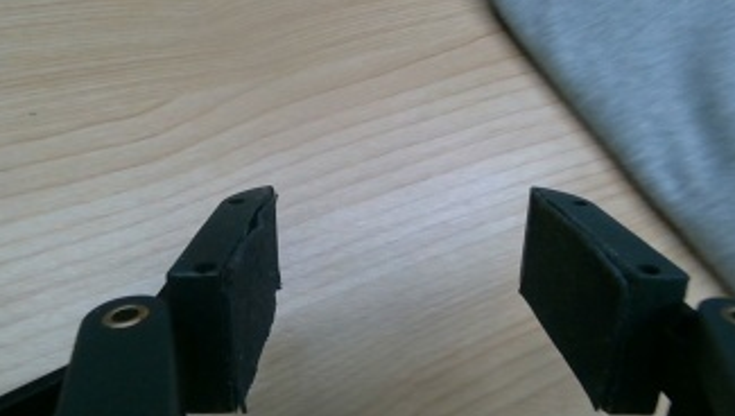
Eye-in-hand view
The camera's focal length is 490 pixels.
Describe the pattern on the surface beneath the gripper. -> It has a light wood grain with thin, wavy lines running across it.
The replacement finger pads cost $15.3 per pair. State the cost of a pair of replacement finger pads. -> $15.3 per pair
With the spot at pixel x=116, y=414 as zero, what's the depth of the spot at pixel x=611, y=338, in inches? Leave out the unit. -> 0.9
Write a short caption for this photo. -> An open black gripper hovers over a wooden surface with grey fabric off to one side.
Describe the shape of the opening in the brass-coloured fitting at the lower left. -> The opening is round, appearing as an oval from this angle.
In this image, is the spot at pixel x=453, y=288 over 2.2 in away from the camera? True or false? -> True.
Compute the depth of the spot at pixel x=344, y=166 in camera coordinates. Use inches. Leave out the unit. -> 5.9
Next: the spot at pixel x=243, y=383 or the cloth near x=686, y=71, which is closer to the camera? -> spot at pixel x=243, y=383
